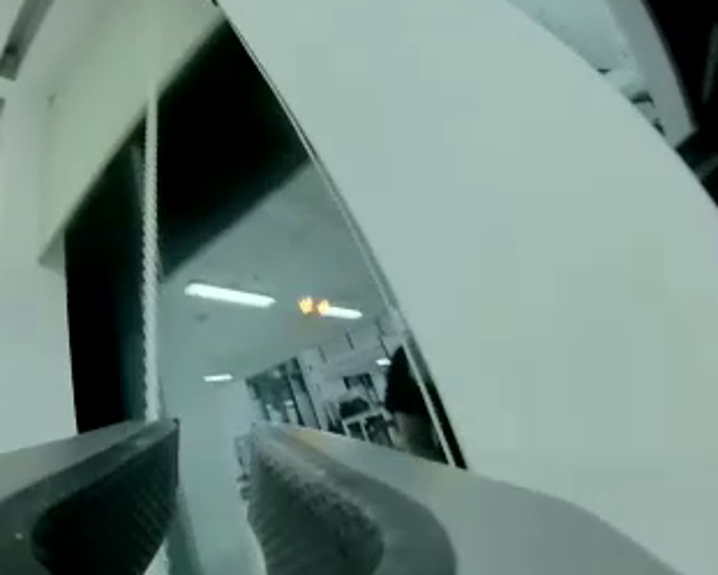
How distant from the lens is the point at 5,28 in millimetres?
541

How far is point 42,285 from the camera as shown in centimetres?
57.6

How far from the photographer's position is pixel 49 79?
0.726m

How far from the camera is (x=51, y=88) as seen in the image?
753 millimetres

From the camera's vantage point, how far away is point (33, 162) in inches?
25.88

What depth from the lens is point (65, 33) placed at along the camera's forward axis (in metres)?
0.646
